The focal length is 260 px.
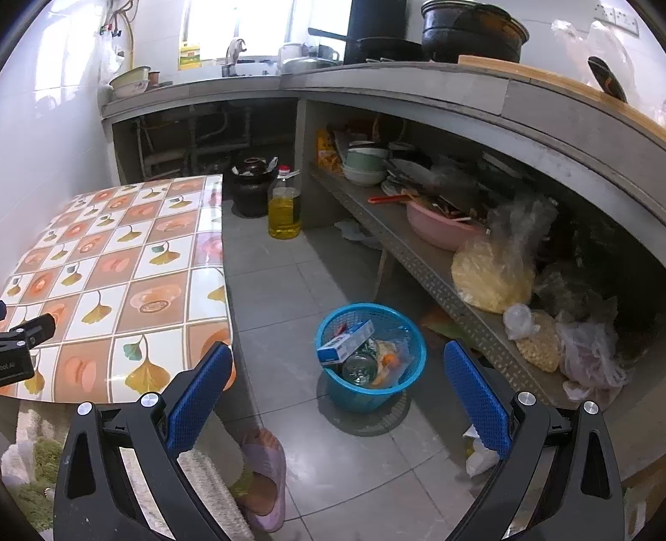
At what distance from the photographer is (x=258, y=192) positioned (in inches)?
51.33

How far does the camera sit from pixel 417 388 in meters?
0.698

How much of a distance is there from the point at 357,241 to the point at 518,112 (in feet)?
3.520

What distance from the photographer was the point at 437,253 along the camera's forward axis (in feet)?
1.987

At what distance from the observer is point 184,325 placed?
0.792ft

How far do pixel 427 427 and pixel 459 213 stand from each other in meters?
0.573

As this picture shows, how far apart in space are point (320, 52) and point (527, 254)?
156.3 cm

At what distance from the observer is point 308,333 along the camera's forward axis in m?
0.842

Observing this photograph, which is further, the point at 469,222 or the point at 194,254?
the point at 469,222

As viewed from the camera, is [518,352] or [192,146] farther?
[192,146]

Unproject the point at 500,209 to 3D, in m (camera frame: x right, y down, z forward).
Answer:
(0.376, -0.139, 0.494)

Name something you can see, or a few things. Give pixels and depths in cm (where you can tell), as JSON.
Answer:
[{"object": "blue basket", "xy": [412, 367], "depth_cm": 55.9}, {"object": "clear jar", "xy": [360, 369]}, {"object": "blue-and-white carton", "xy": [346, 342], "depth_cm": 53.8}]

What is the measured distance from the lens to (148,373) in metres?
0.192

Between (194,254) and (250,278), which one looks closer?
(194,254)

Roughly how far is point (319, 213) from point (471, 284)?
37.68 inches

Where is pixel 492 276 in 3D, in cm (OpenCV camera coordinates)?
(31.4, 1.1, 45.2)

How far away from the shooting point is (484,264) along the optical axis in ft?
1.534

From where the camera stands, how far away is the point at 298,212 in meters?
1.244
